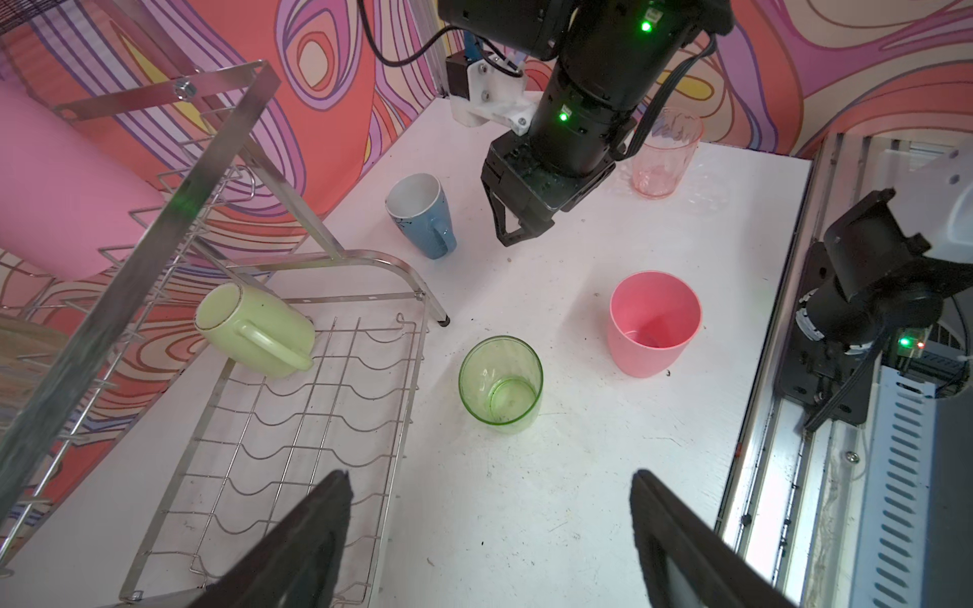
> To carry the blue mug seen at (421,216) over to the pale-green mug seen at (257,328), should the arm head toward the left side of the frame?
yes
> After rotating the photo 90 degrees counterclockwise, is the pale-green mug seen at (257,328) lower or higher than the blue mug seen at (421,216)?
lower
